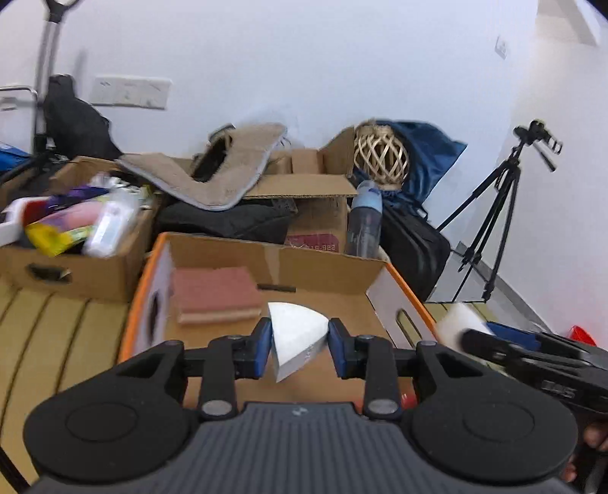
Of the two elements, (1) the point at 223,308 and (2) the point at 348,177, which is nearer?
(1) the point at 223,308

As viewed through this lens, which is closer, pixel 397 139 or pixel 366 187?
pixel 366 187

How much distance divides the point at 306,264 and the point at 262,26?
2.360ft

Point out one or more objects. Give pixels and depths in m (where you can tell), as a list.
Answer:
- white wedge-shaped sponge (296, 338)
- black case (414, 247): 0.492 m
- tripod (493, 217): 0.913 m
- open orange-edged cardboard box (322, 270): 0.405 m
- pink folded cloth (215, 295): 0.313 m
- wicker ball (379, 156): 0.779 m

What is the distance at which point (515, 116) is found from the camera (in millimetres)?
963

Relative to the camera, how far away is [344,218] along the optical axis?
57.4 cm

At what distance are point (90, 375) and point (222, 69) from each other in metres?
0.80

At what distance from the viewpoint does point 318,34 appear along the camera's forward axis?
2.169 feet

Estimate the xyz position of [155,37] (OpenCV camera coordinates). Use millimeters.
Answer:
(-418, -622, 545)

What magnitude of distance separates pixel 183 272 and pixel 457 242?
50.85 inches

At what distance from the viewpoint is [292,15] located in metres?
0.61

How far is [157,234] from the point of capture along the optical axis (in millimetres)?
397

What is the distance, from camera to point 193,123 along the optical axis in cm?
73.5

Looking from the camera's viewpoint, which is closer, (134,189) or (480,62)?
(134,189)

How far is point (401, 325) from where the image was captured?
14.75 inches

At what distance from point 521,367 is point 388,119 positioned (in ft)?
2.72

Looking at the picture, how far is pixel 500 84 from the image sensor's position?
86.0cm

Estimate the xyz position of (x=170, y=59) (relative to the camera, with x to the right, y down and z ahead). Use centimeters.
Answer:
(-37.4, -56.3, 60.2)
